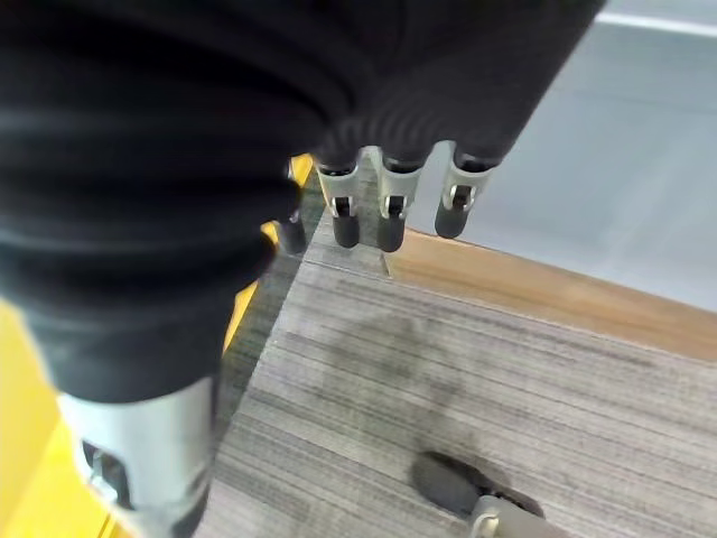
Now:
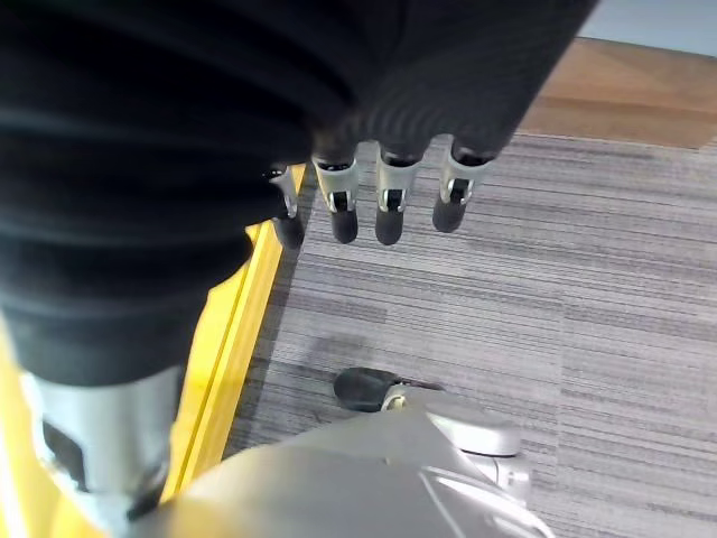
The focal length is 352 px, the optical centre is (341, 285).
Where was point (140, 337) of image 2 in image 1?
on the gripper
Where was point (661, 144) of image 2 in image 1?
[665, 350]
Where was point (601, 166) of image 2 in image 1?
[584, 366]
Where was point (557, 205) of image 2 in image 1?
[524, 408]
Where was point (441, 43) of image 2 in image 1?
on the gripper
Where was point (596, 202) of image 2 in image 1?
[572, 413]
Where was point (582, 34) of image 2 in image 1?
[547, 245]
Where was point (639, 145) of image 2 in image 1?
[637, 346]
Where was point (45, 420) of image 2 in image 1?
on the gripper
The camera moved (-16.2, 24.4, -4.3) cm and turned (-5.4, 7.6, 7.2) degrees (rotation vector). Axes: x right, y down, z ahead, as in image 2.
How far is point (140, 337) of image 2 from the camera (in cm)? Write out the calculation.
Same point in image 1: it moves with the camera, so can't triangulate
Estimated depth ≈ 6.7 cm
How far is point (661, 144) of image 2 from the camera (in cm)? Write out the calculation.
Same point in image 1: (665, 350)
Lens distortion: small
With the camera's turn undone = (665, 350) rotated by (5.4, -7.6, -7.2) degrees = (589, 278)
Disparity in y = 278 - 144 = 134 px
Pixels from centre = 278 - 285 = -7 px
Depth = (focal length * move down - pixels from centre * move ahead) / disparity = (352 * 24.4 - (-7) * (-4.3)) / 134 = (8588.8 - 30.1) / 134 = 8558.7 / 134 = 63.9 cm
